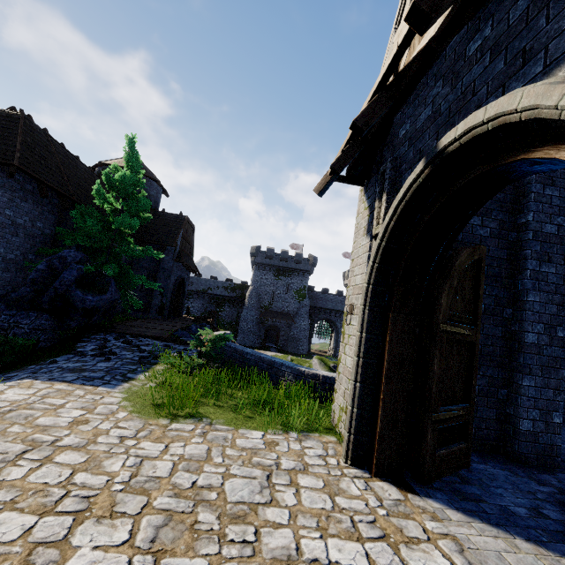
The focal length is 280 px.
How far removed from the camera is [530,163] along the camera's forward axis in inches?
91.4

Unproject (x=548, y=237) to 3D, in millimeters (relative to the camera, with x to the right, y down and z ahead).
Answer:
(4969, -832, 5273)

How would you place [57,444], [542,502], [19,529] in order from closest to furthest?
1. [19,529]
2. [57,444]
3. [542,502]

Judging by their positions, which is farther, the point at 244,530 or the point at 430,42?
the point at 430,42

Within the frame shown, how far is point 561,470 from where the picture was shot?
4805 millimetres

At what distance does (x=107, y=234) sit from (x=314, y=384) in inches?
470

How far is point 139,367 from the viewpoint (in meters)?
7.44

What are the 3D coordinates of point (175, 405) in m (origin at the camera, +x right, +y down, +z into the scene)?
(-1.85, 2.12, 4.87)

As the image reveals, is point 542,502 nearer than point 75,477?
No

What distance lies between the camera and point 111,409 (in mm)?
4641

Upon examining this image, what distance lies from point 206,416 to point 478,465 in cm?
454

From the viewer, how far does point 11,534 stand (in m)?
2.16

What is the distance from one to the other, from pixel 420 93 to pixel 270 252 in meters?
45.0

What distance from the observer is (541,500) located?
376 cm

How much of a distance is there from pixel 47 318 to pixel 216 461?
34.2 feet

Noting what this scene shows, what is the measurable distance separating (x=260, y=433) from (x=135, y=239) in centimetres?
2149

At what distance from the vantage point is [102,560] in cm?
207

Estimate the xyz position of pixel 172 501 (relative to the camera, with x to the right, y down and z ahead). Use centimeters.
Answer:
(-107, 214, 276)

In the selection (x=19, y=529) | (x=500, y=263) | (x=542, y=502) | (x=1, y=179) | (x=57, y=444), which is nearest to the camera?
(x=19, y=529)

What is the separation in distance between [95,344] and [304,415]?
8.13 m

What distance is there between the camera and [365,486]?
3.50 metres

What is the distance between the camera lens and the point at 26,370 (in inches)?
288

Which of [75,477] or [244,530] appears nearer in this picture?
[244,530]
